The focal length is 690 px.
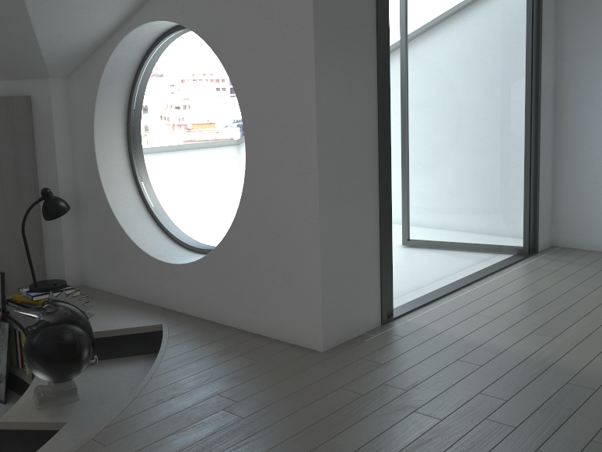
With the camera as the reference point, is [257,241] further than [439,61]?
No

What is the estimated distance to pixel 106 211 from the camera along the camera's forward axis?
15.4 ft

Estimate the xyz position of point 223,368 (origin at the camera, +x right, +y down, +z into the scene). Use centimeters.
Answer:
(-38, 69, 341)

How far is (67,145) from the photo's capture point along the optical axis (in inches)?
190

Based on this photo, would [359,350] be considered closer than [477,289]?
Yes

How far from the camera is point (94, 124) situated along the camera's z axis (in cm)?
465

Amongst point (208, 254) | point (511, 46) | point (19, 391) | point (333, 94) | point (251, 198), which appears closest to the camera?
point (333, 94)

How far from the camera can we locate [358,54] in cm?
355

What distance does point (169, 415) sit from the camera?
293cm

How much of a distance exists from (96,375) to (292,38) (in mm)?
2094

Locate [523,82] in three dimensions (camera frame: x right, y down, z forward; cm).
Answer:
(848, -544, 2577)

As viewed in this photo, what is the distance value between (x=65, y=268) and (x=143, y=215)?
2.28ft

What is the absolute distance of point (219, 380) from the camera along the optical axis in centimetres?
327

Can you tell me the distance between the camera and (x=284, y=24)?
11.1 ft

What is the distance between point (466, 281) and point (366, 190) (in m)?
1.40

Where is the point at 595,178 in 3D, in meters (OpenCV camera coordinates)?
(2.36, -0.38, 5.44)

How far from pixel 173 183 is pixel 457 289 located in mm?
18815

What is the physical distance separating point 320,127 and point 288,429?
143cm

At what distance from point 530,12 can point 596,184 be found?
57.8 inches

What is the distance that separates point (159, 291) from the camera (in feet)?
14.6

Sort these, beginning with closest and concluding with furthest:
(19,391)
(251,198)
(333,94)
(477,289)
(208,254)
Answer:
(333,94) < (251,198) < (208,254) < (477,289) < (19,391)

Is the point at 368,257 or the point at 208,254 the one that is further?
the point at 208,254

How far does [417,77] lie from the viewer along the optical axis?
2658 centimetres
